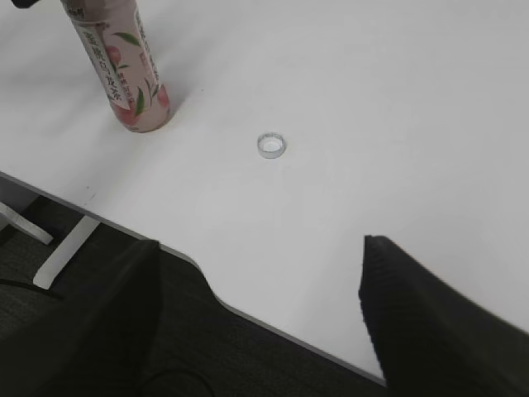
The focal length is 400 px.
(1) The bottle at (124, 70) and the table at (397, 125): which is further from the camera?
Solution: The table.
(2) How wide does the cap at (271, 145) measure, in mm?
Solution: 32 millimeters.
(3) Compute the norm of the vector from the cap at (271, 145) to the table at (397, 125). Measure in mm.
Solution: 141 millimeters.
